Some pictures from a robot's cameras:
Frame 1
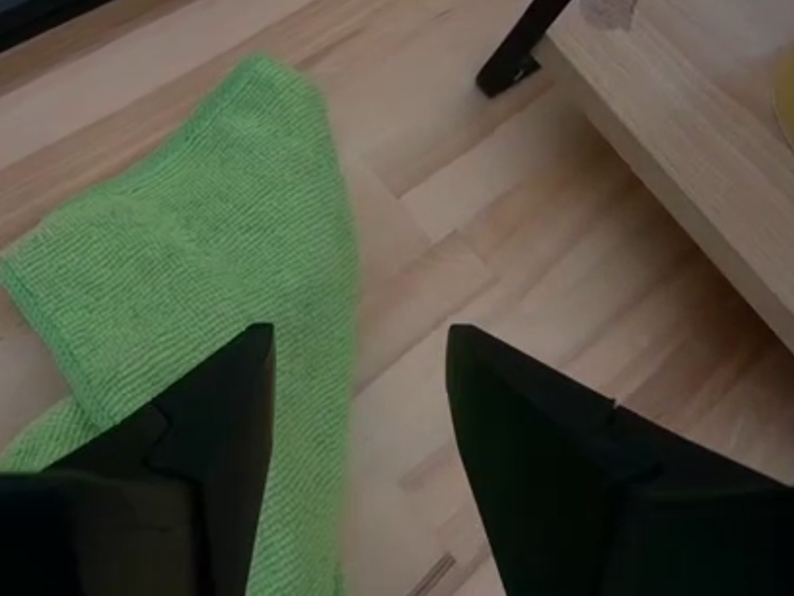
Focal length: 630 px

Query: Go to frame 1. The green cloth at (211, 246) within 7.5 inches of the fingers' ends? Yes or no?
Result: Yes
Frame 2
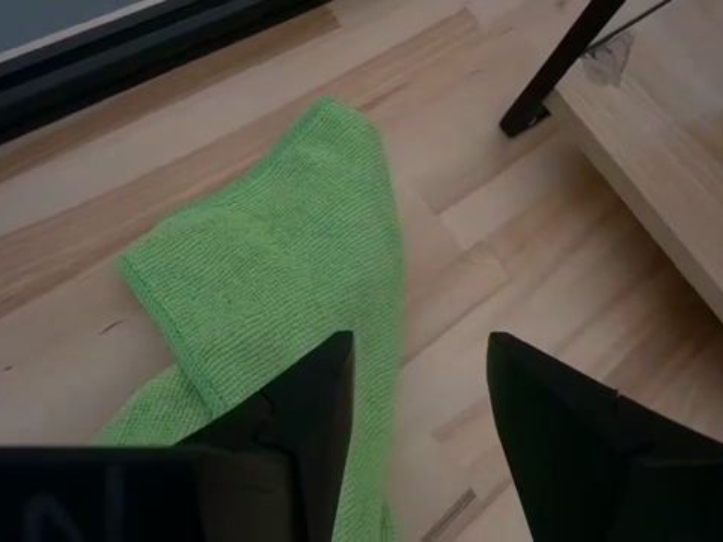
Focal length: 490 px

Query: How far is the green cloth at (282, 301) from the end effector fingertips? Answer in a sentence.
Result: The distance from the fingertips to the green cloth at (282, 301) is 3.5 inches.
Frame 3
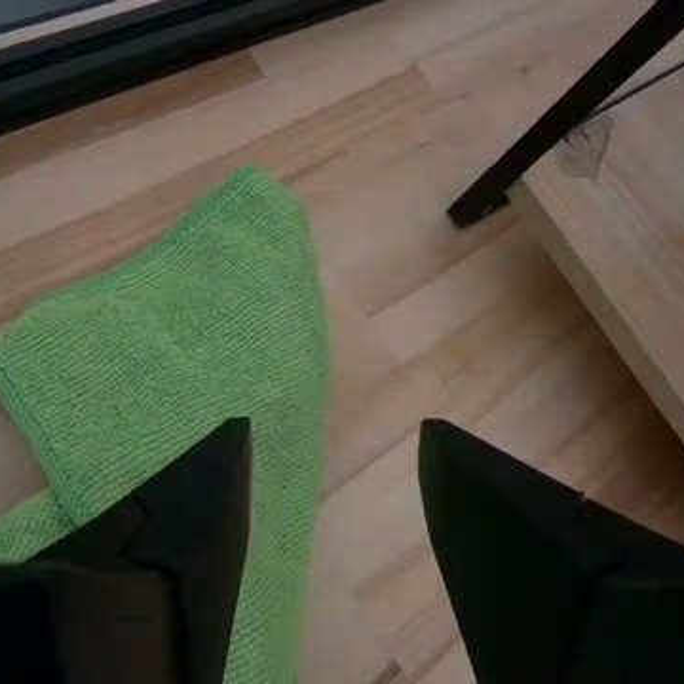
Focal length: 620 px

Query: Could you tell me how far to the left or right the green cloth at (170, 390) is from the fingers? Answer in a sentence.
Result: The left/right gap between the gripper fingers and the green cloth at (170, 390) measures 1.8 inches left.
